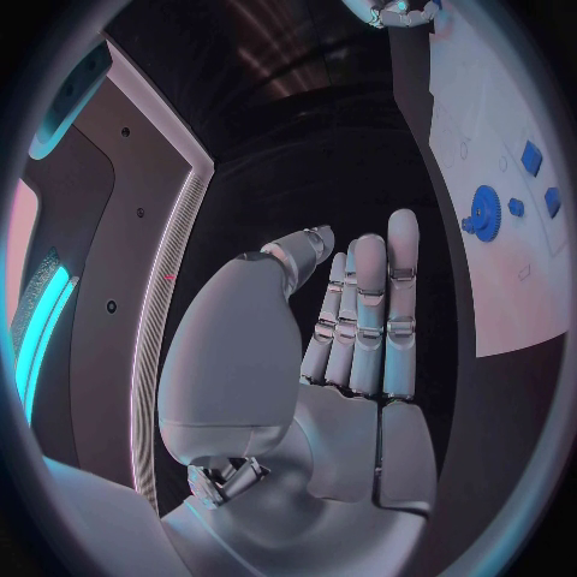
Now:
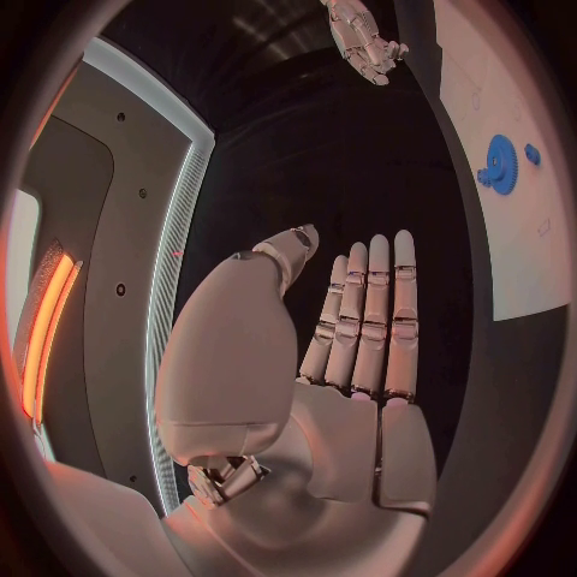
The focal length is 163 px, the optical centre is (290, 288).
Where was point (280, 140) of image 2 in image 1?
[277, 176]
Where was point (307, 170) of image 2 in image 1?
[301, 207]
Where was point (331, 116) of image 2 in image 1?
[326, 155]
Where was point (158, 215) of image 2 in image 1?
[153, 237]
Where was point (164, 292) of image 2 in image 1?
[154, 315]
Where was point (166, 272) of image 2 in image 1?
[158, 295]
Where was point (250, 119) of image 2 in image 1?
[249, 152]
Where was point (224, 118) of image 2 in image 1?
[224, 148]
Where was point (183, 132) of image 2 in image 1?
[184, 157]
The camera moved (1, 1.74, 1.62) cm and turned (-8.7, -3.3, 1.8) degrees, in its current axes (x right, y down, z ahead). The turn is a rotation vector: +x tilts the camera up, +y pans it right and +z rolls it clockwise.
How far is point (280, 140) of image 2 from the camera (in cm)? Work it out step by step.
Match in image 1: (277, 176)
Lens distortion: too large to triangulate
Depth by eye ≈ 94.5 cm
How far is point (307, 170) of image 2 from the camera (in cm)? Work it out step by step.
Match in image 1: (301, 207)
Lens distortion: too large to triangulate
Depth by eye ≈ 80.6 cm
